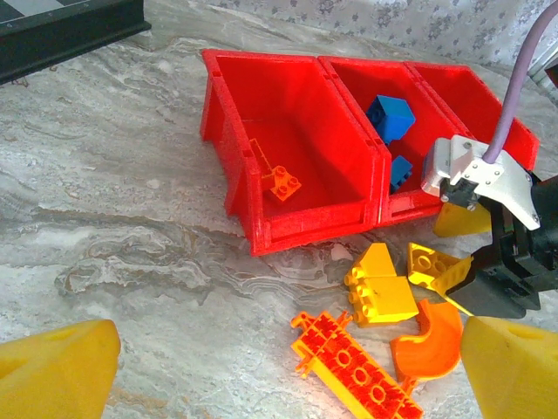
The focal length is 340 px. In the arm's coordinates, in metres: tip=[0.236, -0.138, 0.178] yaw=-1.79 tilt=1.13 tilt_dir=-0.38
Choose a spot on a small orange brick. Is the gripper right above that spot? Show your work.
Small orange brick: pixel (283, 182)
Spot straight below the gripper: (206, 414)
Gap right in the picture ≈ 0.044 m
Gap up in the picture ≈ 0.194 m
Picture right, in the arm's axes = (cos(yaw), sin(yaw)) = (cos(-1.79), sin(-1.79)) = (-0.217, -0.976)
Picture up, in the arm's axes = (-sin(yaw), cos(yaw)) = (0.976, -0.217)
Move = gap right × picture right + gap up × picture up = 0.044 × (-0.217, -0.976) + 0.194 × (0.976, -0.217) = (0.180, -0.085) m
Goal = tip + move = (0.236, -0.138) + (0.180, -0.085) = (0.416, -0.223) m
Distance to move = √(0.180² + (-0.085)²) = 0.199 m
Lined up (within 0.02 m)? 0.199 ≥ 0.02, so no
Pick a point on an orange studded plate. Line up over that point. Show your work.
Orange studded plate: pixel (353, 367)
Spot straight below the gripper: (206, 414)
Gap right in the picture ≈ 0.101 m
Gap up in the picture ≈ 0.034 m
Picture right, in the arm's axes = (cos(yaw), sin(yaw)) = (cos(-1.79), sin(-1.79)) = (-0.217, -0.976)
Picture up, in the arm's axes = (-sin(yaw), cos(yaw)) = (0.976, -0.217)
Move = gap right × picture right + gap up × picture up = 0.101 × (-0.217, -0.976) + 0.034 × (0.976, -0.217) = (0.011, -0.106) m
Goal = tip + move = (0.236, -0.138) + (0.011, -0.106) = (0.247, -0.244) m
Distance to move = √(0.011² + (-0.106)²) = 0.107 m
Already lined up (within 0.02 m)? 0.107 ≥ 0.02, so no
